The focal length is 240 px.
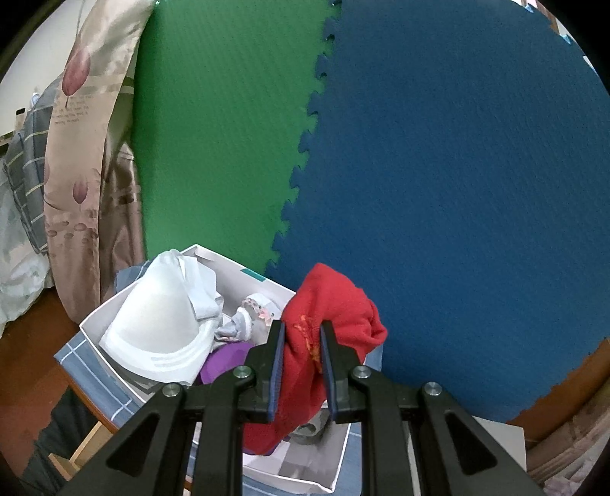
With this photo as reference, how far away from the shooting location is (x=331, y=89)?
1.025 feet

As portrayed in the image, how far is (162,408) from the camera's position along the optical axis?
0.177 feet

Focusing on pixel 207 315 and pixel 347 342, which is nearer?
pixel 347 342

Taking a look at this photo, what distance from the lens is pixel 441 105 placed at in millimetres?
249

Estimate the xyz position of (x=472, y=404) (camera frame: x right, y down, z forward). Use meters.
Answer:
(0.520, 0.428, 0.468)

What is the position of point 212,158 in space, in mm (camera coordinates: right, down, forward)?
(-206, -245, 483)

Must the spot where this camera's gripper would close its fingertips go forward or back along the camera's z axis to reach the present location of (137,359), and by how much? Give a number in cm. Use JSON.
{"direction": "forward", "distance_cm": 6.0}

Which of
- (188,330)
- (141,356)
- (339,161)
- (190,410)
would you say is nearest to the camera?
(190,410)

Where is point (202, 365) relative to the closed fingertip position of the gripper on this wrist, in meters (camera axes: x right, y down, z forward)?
(-0.109, 0.075, 0.095)

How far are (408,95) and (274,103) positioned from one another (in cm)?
24.3

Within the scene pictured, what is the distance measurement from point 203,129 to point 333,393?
0.582 m

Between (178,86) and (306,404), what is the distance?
698 mm

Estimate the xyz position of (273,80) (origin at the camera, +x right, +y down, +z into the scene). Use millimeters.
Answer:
(-51, -344, 341)

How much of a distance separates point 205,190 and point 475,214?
0.582m

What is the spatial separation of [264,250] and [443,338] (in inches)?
18.22

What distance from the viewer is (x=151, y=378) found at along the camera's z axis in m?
0.184

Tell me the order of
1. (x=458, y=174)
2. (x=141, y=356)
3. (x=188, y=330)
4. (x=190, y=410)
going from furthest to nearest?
(x=458, y=174) > (x=188, y=330) > (x=141, y=356) > (x=190, y=410)

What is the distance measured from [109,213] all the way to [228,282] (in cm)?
60.1

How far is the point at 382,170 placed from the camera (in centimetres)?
35.3

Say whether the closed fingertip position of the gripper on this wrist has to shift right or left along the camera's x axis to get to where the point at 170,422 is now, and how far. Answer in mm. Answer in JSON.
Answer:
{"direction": "left", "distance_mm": 40}

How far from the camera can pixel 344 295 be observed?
12.2 cm

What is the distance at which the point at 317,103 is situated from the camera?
0.337 meters

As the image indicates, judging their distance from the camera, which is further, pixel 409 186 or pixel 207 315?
pixel 409 186

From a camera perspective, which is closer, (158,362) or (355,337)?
(355,337)

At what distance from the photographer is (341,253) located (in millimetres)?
456

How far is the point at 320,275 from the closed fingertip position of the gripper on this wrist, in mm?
31

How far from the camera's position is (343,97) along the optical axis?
312mm
